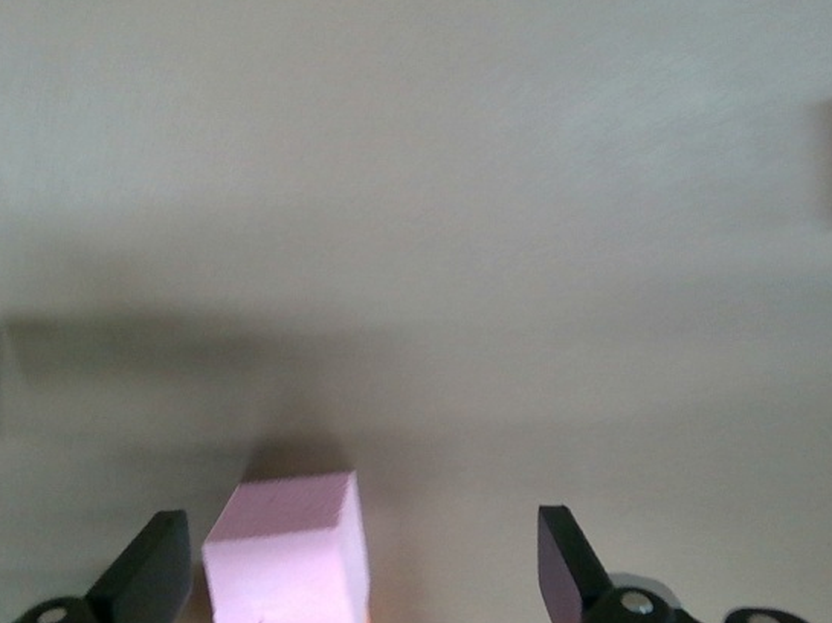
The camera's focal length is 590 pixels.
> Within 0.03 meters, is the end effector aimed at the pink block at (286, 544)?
no
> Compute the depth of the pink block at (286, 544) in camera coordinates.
About 0.234 meters.
